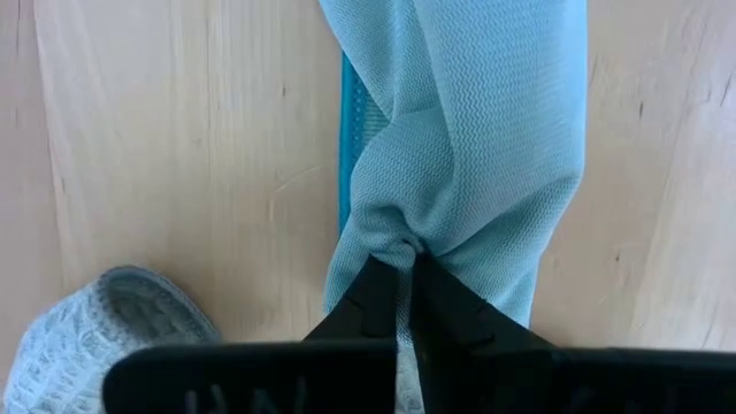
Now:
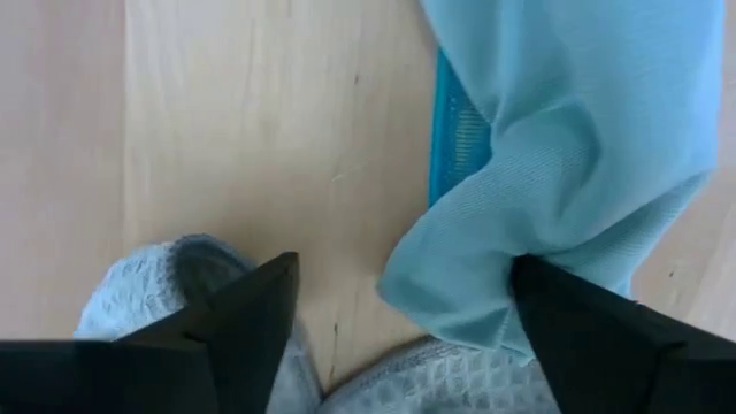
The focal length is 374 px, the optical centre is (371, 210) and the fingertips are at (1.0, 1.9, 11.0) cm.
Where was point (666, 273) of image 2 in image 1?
[612, 257]
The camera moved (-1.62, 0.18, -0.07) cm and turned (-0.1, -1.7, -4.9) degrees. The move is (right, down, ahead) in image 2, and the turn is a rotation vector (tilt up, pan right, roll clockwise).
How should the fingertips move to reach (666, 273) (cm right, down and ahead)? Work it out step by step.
Same point in image 1: (612, 257)
Lens distortion: small
With the camera's turn undone = (612, 257) rotated by (0.1, 1.7, 4.9) degrees = (623, 279)
Shift in x = 623 - 666 = -43 px
Pixels from centre = 623 - 371 = 252 px
Depth = (focal length * move right - pixels from centre * move ahead) / shift = (374 * (-1.62) - 252 * (-0.07)) / (-43) = (-605.88 - (-17.64)) / (-43) = -588.24 / (-43) = 13.7 cm
Right of the camera: about 11.0 cm
Down from the camera: about 2.3 cm
From the fingertips = (right, down, depth) - fingertips = (11.0, 2.3, 13.7) - (1.0, 1.9, 11.0) = (10.0, 0.4, 2.7) cm
Is that point where the fingertips would close? no
